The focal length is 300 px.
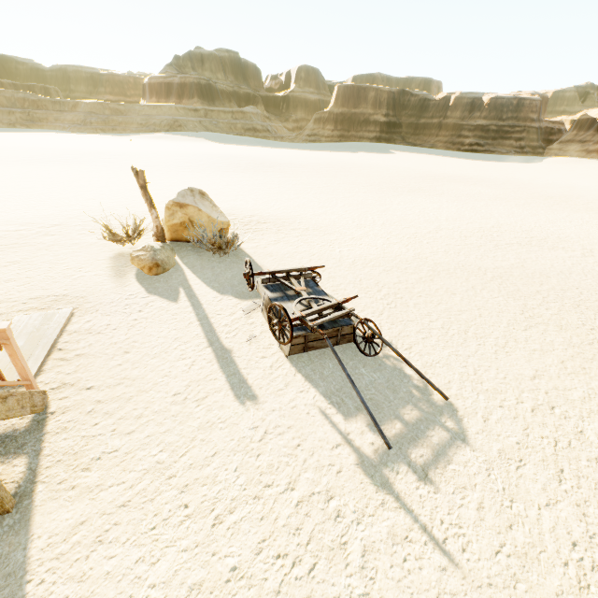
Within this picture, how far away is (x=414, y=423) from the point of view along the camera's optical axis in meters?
4.11

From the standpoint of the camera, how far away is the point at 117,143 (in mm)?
55062

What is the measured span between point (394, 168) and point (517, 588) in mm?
39359

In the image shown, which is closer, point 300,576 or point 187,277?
point 300,576

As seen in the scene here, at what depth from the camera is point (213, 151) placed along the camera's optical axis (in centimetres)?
4722

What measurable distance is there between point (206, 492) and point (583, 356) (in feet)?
22.4

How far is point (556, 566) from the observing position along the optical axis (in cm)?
279

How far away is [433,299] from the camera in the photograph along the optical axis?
7.30 meters

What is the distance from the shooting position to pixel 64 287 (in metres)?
7.02

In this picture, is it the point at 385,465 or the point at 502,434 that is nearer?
the point at 385,465

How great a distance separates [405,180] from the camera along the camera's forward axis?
26.7 metres

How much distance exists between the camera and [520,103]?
230 ft

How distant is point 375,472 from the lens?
3.49 metres

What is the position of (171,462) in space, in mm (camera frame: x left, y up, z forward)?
(1486, -1911, 3484)

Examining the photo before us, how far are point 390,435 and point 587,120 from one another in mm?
96959

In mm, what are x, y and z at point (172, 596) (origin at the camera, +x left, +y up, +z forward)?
(1058, -2486, 2498)

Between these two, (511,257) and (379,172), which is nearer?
(511,257)

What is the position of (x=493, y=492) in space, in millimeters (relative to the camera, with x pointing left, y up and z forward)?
(-2182, -2172, 3350)

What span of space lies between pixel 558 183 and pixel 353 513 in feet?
130

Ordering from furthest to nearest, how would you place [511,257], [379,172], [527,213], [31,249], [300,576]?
1. [379,172]
2. [527,213]
3. [511,257]
4. [31,249]
5. [300,576]

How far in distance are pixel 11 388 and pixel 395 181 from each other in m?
27.4

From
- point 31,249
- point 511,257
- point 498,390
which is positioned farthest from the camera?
point 511,257

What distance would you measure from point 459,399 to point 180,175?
25.1 meters
